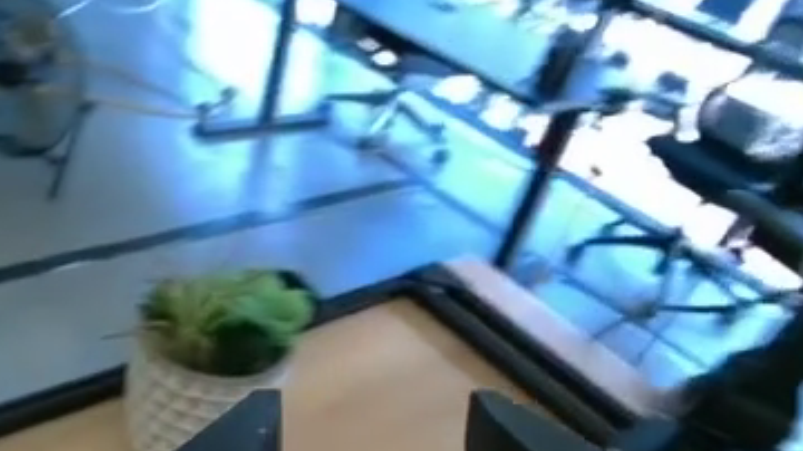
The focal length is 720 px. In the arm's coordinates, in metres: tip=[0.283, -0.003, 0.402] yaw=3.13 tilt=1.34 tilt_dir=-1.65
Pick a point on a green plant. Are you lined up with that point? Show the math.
Green plant: pixel (221, 320)
Where the gripper would land if lowered vertically: below the picture
Offset right in the picture ≈ -0.002 m
Offset up in the picture ≈ 0.359 m
Picture right, in the arm's axes = (cos(yaw), sin(yaw)) = (cos(3.13), sin(3.13)) = (-1.000, 0.012)
Picture up, in the arm's axes = (-sin(yaw), cos(yaw)) = (-0.012, -1.000)
Move = offset right × picture right + offset up × picture up = -0.002 × (-1.000, 0.012) + 0.359 × (-0.012, -1.000) = (-0.002, -0.359) m
Target = tip + move = (0.283, -0.003) + (-0.002, -0.359) = (0.281, -0.362) m
Distance to move = √((-0.002)² + (-0.359)²) = 0.359 m
Lined up (within 0.02 m)? 0.359 ≥ 0.02, so no
